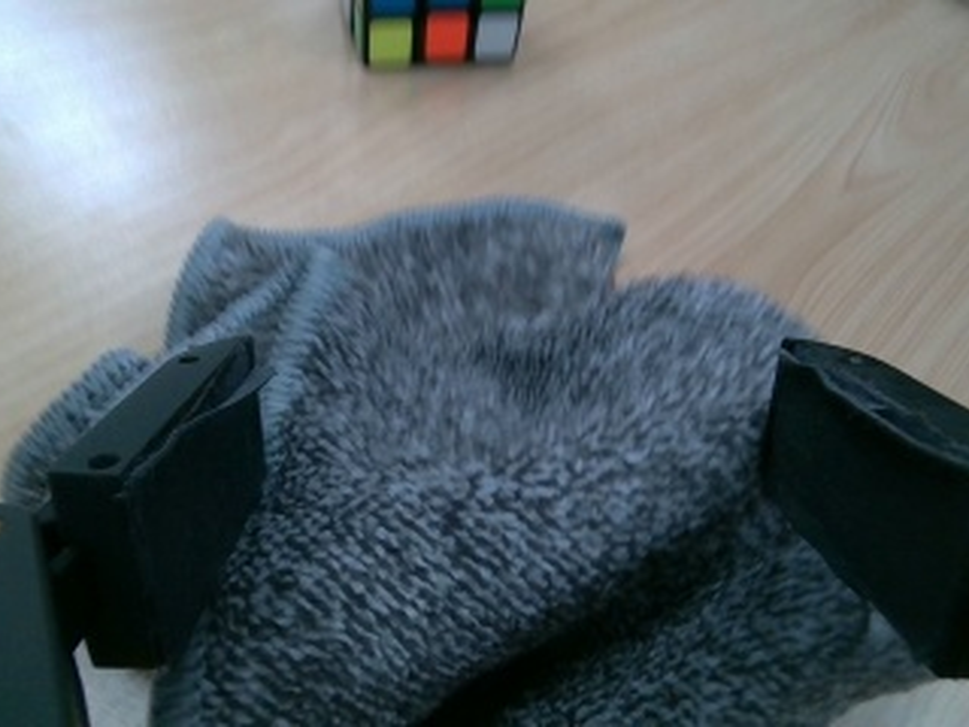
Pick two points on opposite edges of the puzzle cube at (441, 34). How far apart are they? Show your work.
Real size ~ 5.8 cm
Endpoints: (352, 34), (519, 34)
Size in the image = 519 - 352 = 167 px
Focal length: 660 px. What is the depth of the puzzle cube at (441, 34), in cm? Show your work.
Depth = focal length * real size / size in the image = 660 * 5.8 / 167 = 22.9 cm
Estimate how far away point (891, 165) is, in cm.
23.0
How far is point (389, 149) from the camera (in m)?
0.20
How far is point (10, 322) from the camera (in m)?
0.15
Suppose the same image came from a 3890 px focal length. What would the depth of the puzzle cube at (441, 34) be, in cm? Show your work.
Depth = focal length * real size / size in the image = 3890 * 5.8 / 167 = 135.1 cm
